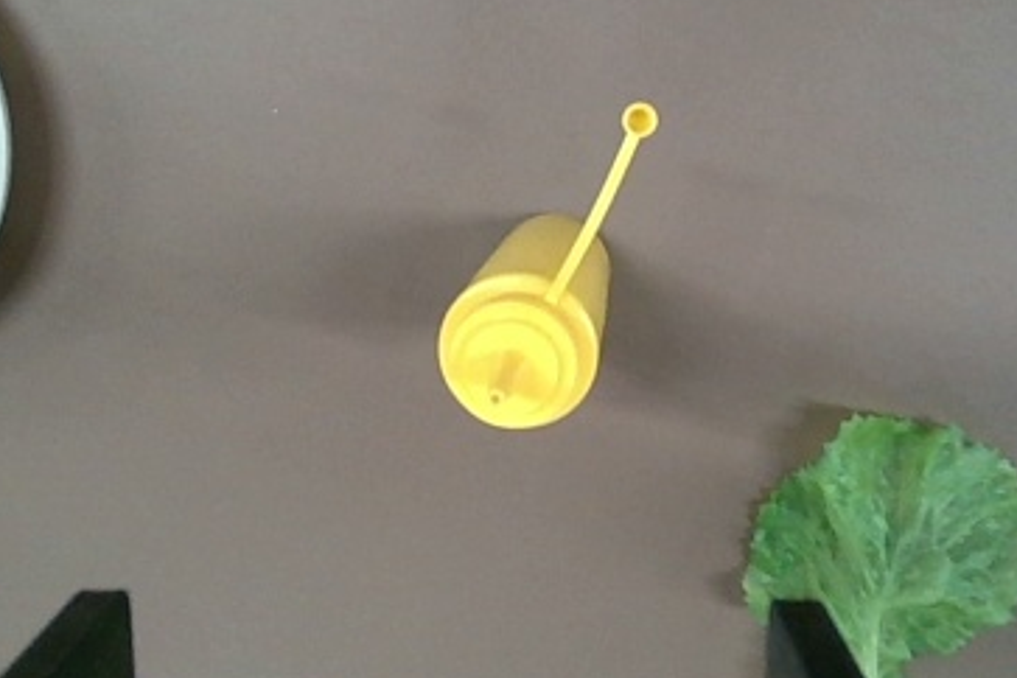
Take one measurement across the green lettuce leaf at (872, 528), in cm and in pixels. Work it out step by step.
Actual size ≈ 10.3 cm
Edges: (808, 464), (978, 634)
Size in pixels = √((978 − 808)² + (634 − 464)²) = 240 px
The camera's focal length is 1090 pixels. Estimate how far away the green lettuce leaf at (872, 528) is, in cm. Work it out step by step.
Distance from the camera = focal length × actual size / size in pixels = 1090 × 10.3 / 240 = 46.8 cm
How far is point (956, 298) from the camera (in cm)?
44.4
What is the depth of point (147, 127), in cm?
46.5
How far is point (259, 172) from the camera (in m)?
0.463
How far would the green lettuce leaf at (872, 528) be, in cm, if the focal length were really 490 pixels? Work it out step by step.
Distance from the camera = focal length × actual size / size in pixels = 490 × 10.3 / 240 = 21.0 cm
